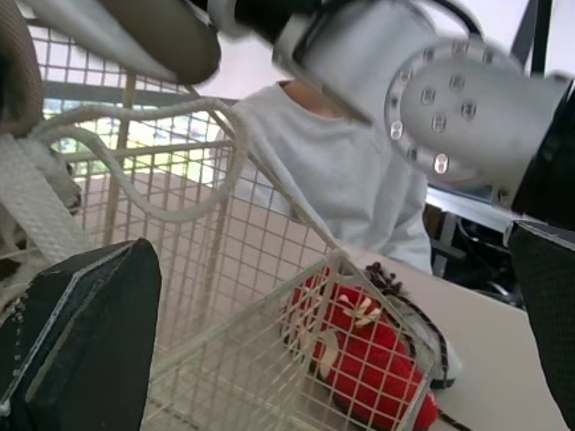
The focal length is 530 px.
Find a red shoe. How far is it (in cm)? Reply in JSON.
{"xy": [363, 360], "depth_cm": 36.8}
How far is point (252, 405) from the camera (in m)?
0.34
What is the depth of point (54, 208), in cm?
13.5
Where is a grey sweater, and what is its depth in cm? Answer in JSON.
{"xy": [339, 167], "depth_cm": 90.6}
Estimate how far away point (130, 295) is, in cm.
8.0
